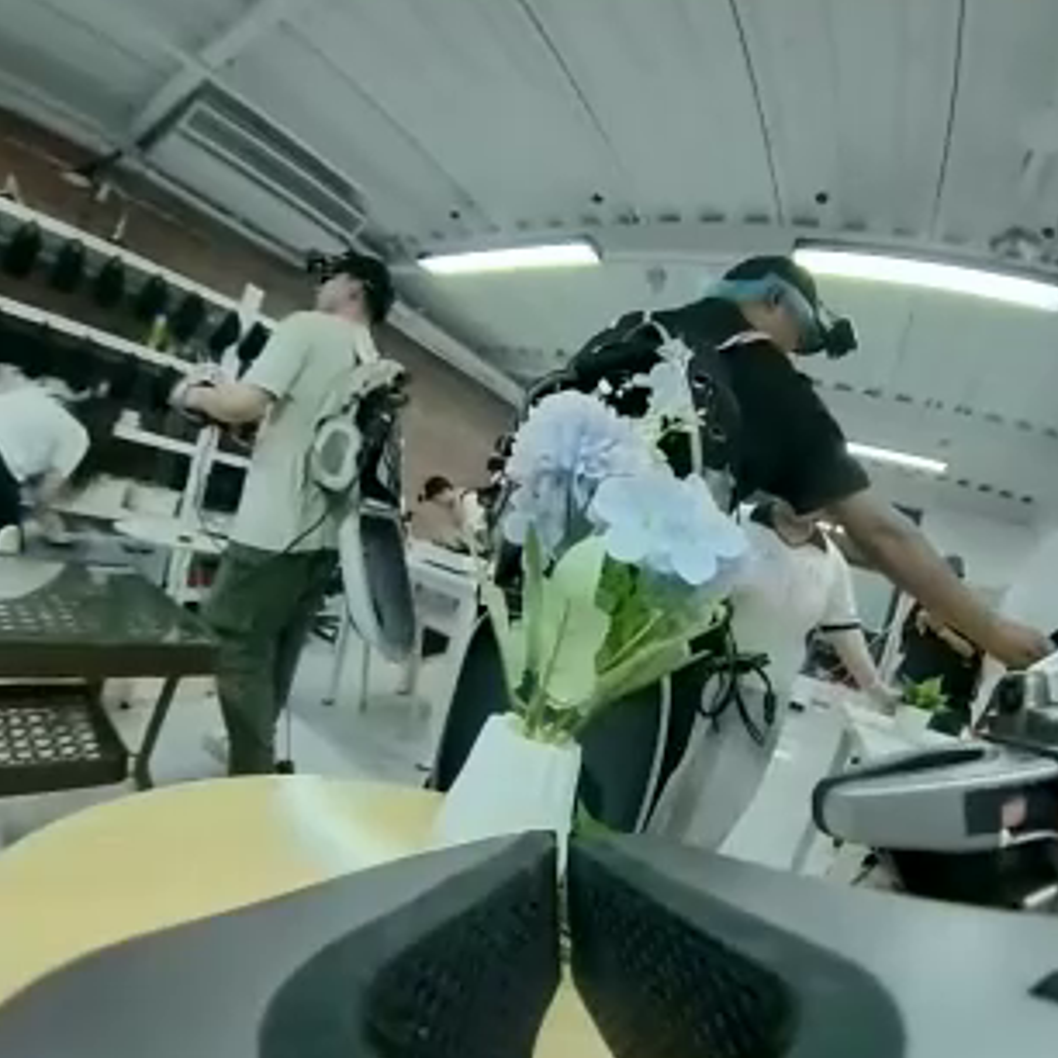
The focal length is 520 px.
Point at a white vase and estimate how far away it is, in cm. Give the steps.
Location: (516, 779)
Edges: (462, 774), (572, 806)
Span in pixels = √((572 − 462)² + (806 − 774)²) = 115 px
Physical span ≈ 5.5 cm
Distance = focal length × physical span ÷ span in pixels = 520 × 5.5 ÷ 115 = 24.9 cm
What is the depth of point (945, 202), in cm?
159.8
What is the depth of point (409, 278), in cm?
387.2
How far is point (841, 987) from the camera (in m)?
0.054
